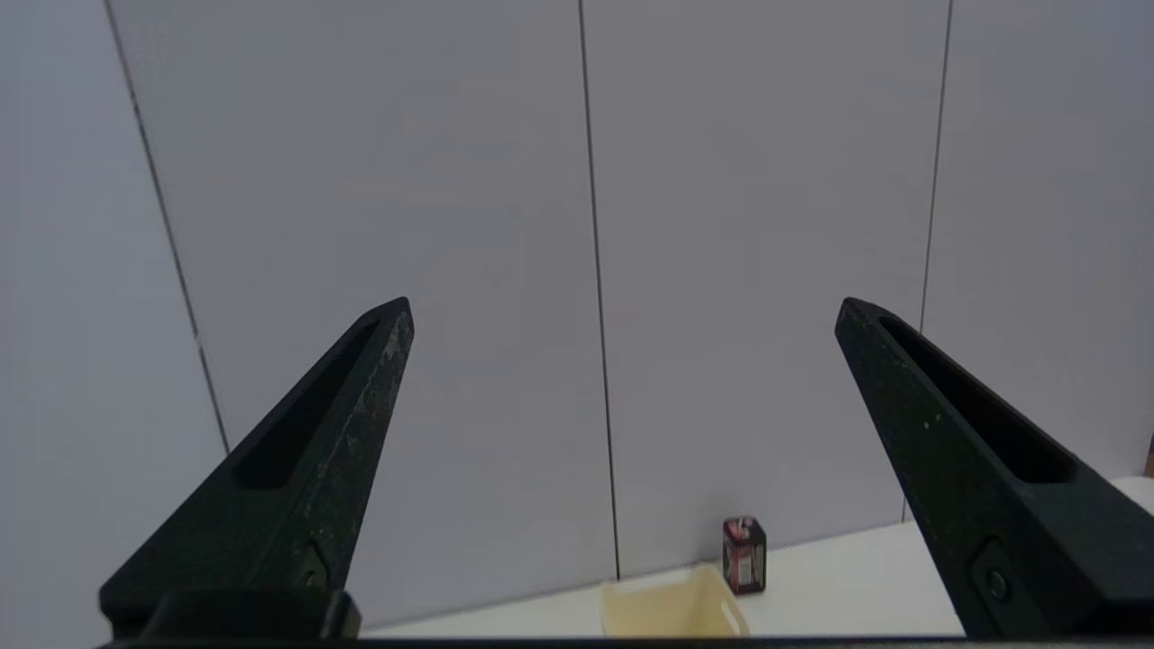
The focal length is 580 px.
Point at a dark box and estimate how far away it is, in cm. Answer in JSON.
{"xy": [745, 554], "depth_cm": 65.6}
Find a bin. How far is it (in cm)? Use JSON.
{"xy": [672, 606], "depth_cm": 55.9}
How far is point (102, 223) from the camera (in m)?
0.507
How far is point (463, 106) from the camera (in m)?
0.535
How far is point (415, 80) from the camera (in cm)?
52.1
